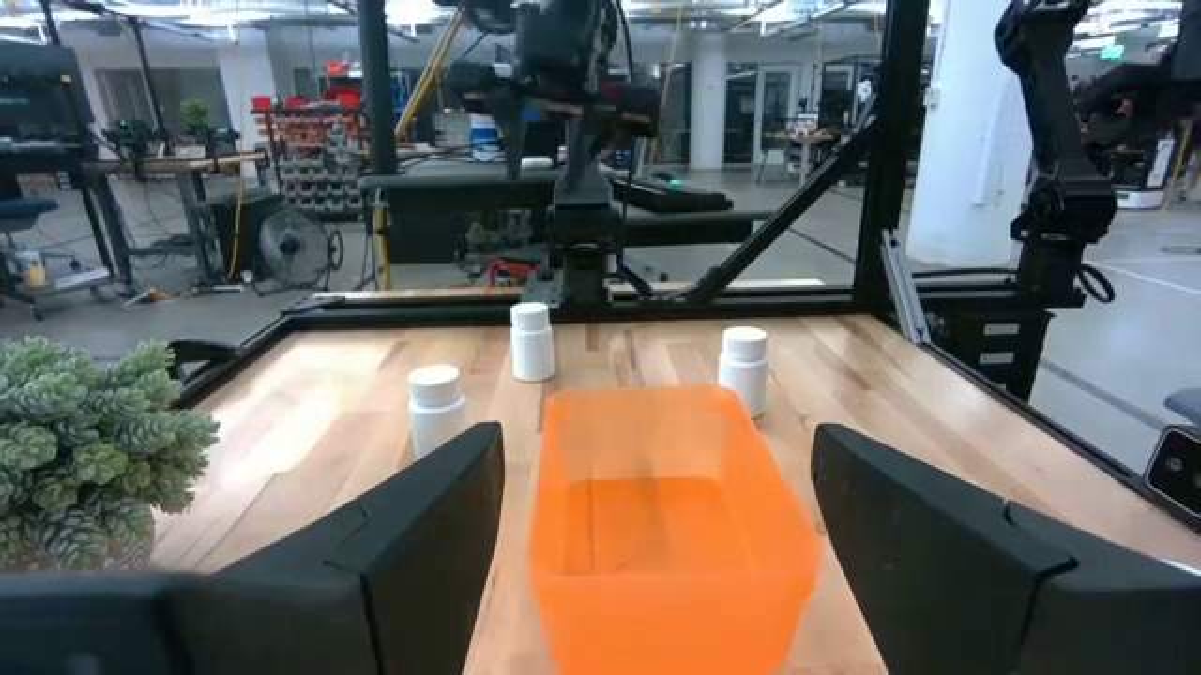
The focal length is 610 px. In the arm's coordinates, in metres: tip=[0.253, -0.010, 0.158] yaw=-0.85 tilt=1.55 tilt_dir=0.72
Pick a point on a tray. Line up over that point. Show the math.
Tray: pixel (659, 507)
Going straight down, the gripper lands: below the picture
Offset right in the picture: about 0.023 m
Offset up in the picture: about 0.241 m
Picture right, in the arm's axes = (cos(yaw), sin(yaw)) = (cos(-0.85), sin(-0.85)) = (0.660, -0.751)
Picture up, in the arm's axes = (-sin(yaw), cos(yaw)) = (0.751, 0.660)
Move = offset right * picture right + offset up * picture up = 0.023 * (0.660, -0.751) + 0.241 * (0.751, 0.660) = (0.196, 0.142) m
Goal = tip + move = (0.253, -0.010) + (0.196, 0.142) = (0.449, 0.132) m
Length of the move = sqrt(0.196^2 + 0.142^2) = 0.242 m
Already lined up (within 0.02 m)? 0.242 >= 0.02, so no
